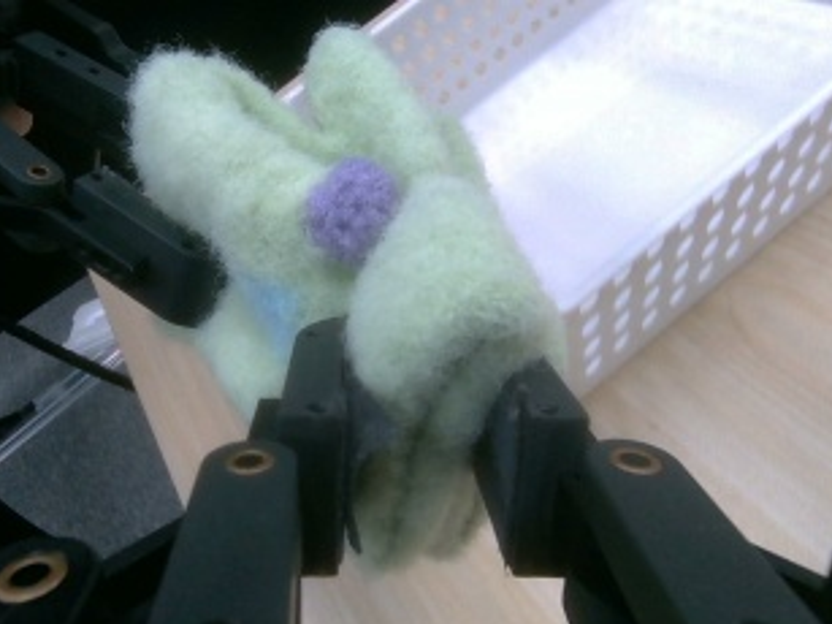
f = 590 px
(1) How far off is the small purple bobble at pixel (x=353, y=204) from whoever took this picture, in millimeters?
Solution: 87 millimeters.
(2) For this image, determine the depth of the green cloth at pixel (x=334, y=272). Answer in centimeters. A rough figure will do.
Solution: Roughly 9 centimeters from the viewpoint.
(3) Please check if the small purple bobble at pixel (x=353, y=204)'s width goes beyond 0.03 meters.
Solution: No.
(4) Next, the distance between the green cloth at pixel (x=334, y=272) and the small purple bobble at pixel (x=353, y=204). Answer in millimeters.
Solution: That's roughly 12 millimeters.
